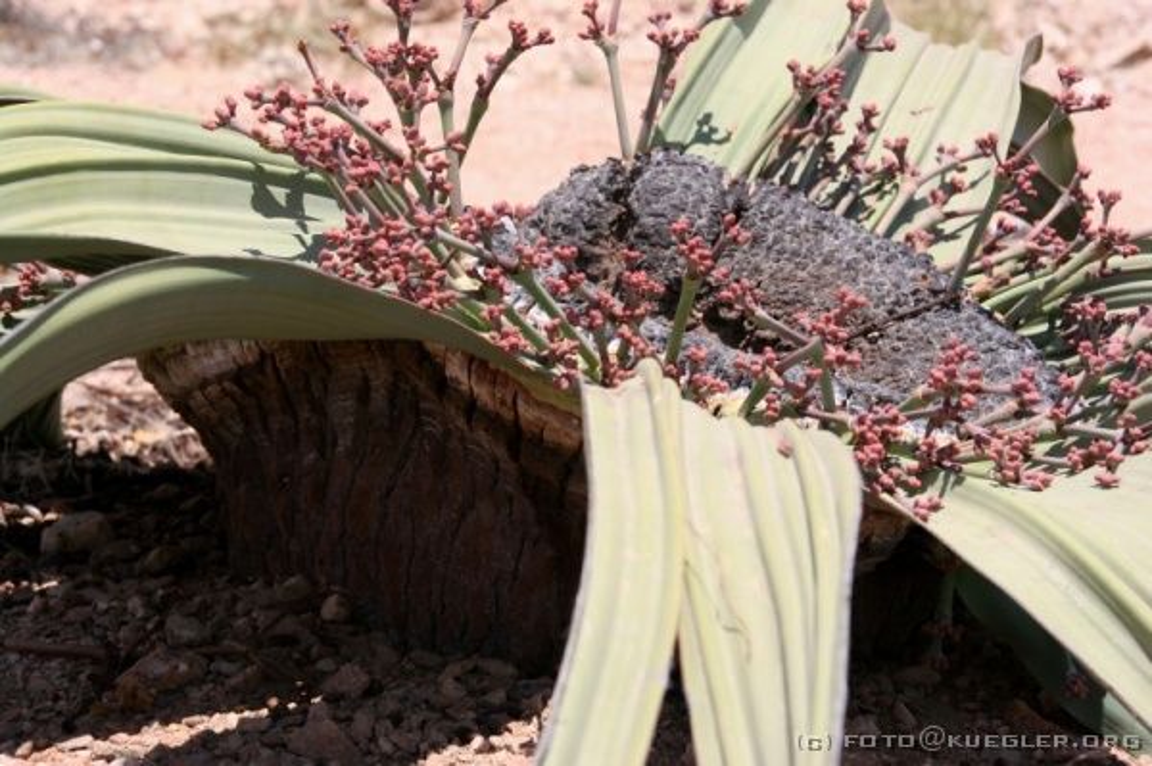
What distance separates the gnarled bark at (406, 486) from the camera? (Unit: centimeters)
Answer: 156.8 centimeters
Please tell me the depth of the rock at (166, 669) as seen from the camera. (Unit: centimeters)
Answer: 154.8 centimeters
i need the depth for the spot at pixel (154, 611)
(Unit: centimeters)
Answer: 164.7 centimeters
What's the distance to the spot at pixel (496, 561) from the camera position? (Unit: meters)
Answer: 1.552 meters
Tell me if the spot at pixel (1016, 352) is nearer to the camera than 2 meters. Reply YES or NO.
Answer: YES
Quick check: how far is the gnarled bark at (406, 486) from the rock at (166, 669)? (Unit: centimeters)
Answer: 17.3 centimeters
